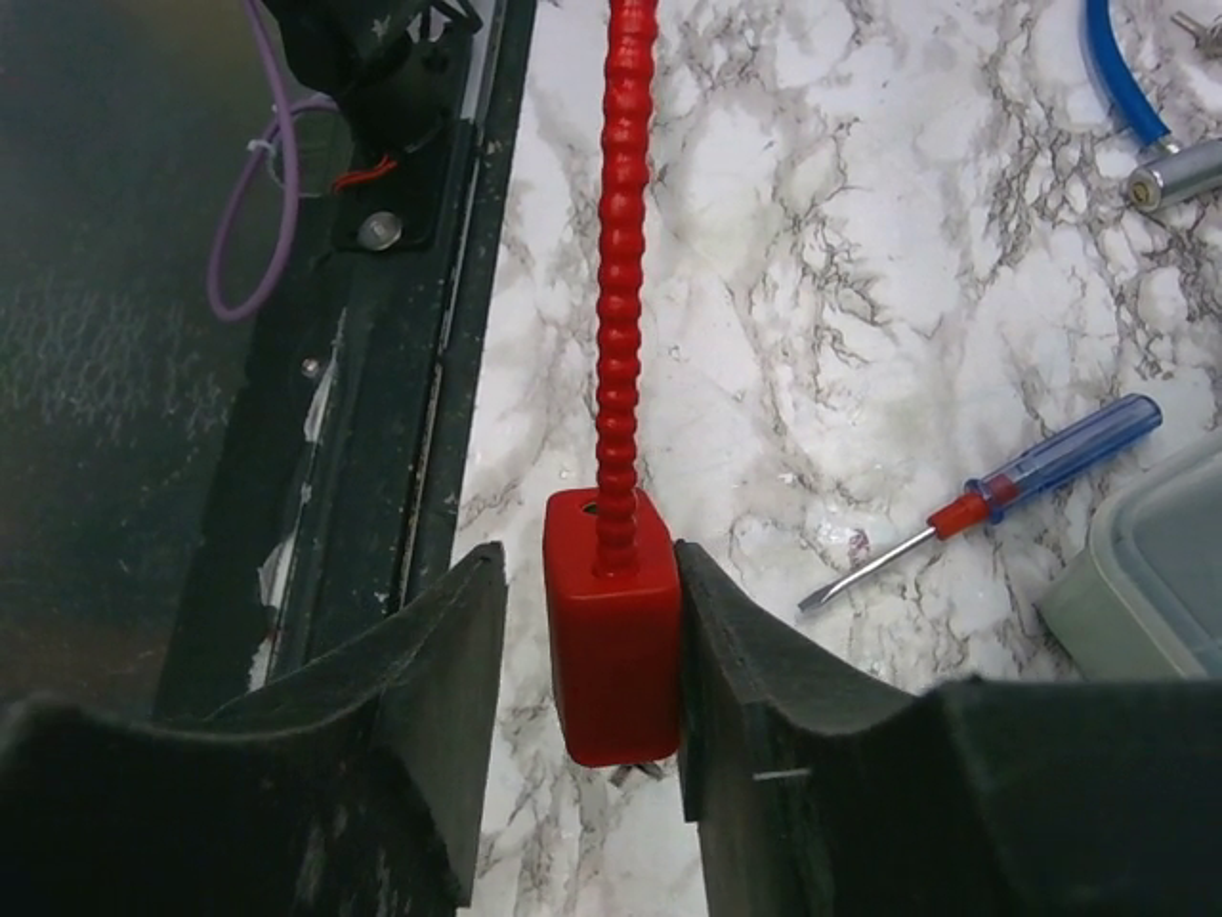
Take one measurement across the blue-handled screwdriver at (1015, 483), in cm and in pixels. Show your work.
Physical size ~ 18.8 cm
Opposite edges: (803, 600), (1158, 406)
Size in pixels = sqrt((1158 - 803)**2 + (600 - 406)**2) = 405 px
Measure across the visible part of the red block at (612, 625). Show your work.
Physical size ~ 1.7 cm
Opposite edges: (551, 631), (678, 620)
Size in pixels = sqrt((678 - 551)**2 + (631 - 620)**2) = 127 px
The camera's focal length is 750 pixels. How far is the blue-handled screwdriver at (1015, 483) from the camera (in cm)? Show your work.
Depth = focal length * physical size / size in pixels = 750 * 18.8 / 405 = 34.8 cm
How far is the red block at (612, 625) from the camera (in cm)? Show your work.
Depth = focal length * physical size / size in pixels = 750 * 1.7 / 127 = 10.0 cm
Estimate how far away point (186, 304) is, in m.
0.50
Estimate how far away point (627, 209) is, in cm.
8.5
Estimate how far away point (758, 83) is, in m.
0.48
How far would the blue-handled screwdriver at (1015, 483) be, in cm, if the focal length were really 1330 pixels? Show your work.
Depth = focal length * physical size / size in pixels = 1330 * 18.8 / 405 = 61.7 cm
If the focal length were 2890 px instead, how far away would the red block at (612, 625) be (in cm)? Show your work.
Depth = focal length * physical size / size in pixels = 2890 * 1.7 / 127 = 38.7 cm
